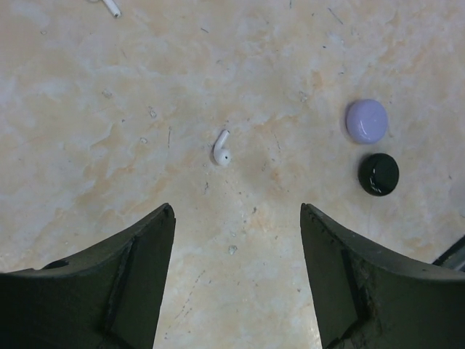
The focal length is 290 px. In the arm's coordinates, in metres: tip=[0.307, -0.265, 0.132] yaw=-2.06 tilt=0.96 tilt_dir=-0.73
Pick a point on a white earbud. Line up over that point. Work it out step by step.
White earbud: pixel (221, 155)
Spot straight below the gripper: (197, 201)
Offset right in the picture ≈ 0.021 m
Offset up in the picture ≈ 0.042 m
Picture right, in the arm's axes = (cos(yaw), sin(yaw)) = (cos(-2.06), sin(-2.06)) = (-0.470, -0.883)
Picture up, in the arm's axes = (-sin(yaw), cos(yaw)) = (0.883, -0.470)
Move = offset right × picture right + offset up × picture up = 0.021 × (-0.470, -0.883) + 0.042 × (0.883, -0.470) = (0.027, -0.038) m
Target = tip + move = (0.307, -0.265) + (0.027, -0.038) = (0.334, -0.303) m
Distance to move = √(0.027² + (-0.038)²) = 0.047 m
Lined up already (within 0.02 m)? 0.047 ≥ 0.02, so no
